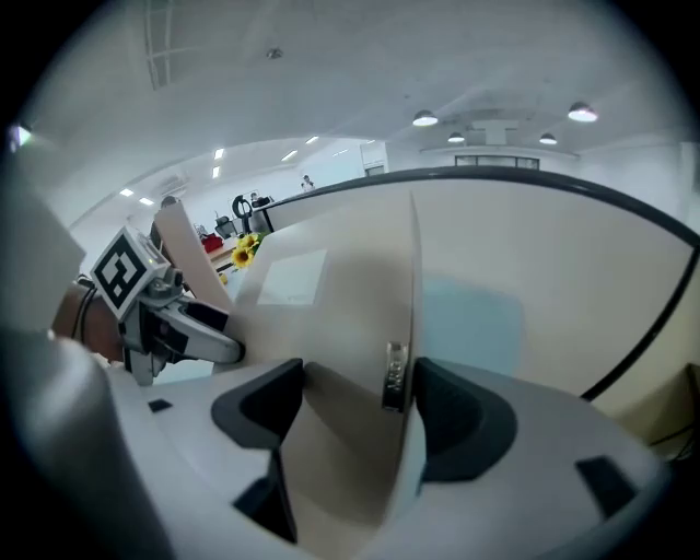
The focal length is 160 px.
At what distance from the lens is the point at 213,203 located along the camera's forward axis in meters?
4.514

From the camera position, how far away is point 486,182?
247 millimetres

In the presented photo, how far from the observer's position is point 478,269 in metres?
0.343

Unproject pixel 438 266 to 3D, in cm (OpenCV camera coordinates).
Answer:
(21.9, -2.6, 41.7)

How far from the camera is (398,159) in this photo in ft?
15.948

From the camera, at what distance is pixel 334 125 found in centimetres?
273.1

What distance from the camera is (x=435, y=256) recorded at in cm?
40.8

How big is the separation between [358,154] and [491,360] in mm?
6109

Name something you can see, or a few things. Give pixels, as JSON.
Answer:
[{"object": "box", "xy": [351, 318]}]

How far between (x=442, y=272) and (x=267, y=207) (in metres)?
1.117

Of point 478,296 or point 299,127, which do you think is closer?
point 478,296

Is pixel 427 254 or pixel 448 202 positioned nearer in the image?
pixel 448 202

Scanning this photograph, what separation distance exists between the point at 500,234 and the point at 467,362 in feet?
0.864

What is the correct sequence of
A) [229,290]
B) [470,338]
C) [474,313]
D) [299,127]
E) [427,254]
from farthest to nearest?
1. [299,127]
2. [229,290]
3. [427,254]
4. [474,313]
5. [470,338]

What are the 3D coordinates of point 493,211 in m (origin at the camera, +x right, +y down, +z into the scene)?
(0.278, -0.131, 0.263)

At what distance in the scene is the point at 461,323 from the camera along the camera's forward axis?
28.8 cm

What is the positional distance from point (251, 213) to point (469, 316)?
1.434 metres

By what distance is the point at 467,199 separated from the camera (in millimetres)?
289
